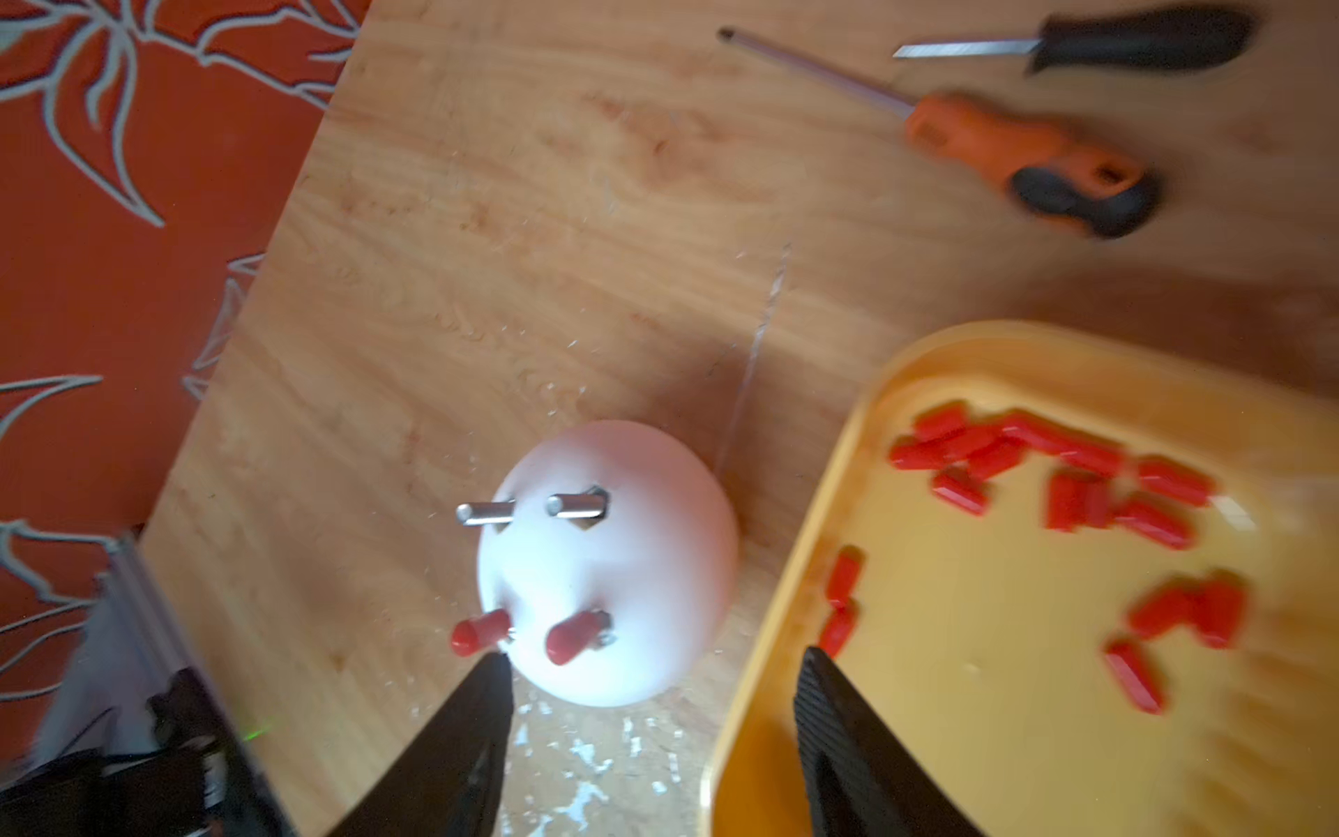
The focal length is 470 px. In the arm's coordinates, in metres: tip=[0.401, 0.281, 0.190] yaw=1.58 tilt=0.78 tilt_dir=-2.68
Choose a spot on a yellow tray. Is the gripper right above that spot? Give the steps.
Yellow tray: pixel (992, 602)
Where the gripper would land: (786, 582)
Offset right in the image ≈ 0.091 m
Offset up in the image ≈ -0.005 m
Image right, in the arm's axes = (cos(yaw), sin(yaw)) = (cos(1.58), sin(1.58)) = (-0.009, 1.000)
Image up, in the arm's axes = (-sin(yaw), cos(yaw)) = (-1.000, -0.009)
Move = offset right · image right + offset up · image up = 0.091 · (-0.009, 1.000) + (-0.005) · (-1.000, -0.009) = (0.004, 0.091) m
Goal = tip + move = (0.401, 0.281) + (0.004, 0.091) = (0.405, 0.372) m
Distance to move = √(0.004² + 0.091²) = 0.091 m
Lined up (within 0.02 m)? 0.091 ≥ 0.02, so no
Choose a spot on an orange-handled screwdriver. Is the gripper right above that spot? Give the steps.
Orange-handled screwdriver: pixel (1076, 181)
Where the gripper would land: (786, 582)
Offset right in the image ≈ 0.134 m
Offset up in the image ≈ 0.161 m
Image right, in the arm's axes = (cos(yaw), sin(yaw)) = (cos(1.58), sin(1.58)) = (-0.009, 1.000)
Image up, in the arm's axes = (-sin(yaw), cos(yaw)) = (-1.000, -0.009)
Move = offset right · image right + offset up · image up = 0.134 · (-0.009, 1.000) + 0.161 · (-1.000, -0.009) = (-0.162, 0.133) m
Goal = tip + move = (0.401, 0.281) + (-0.162, 0.133) = (0.239, 0.414) m
Distance to move = √((-0.162)² + 0.133²) = 0.210 m
Lined up (within 0.02 m)? 0.210 ≥ 0.02, so no
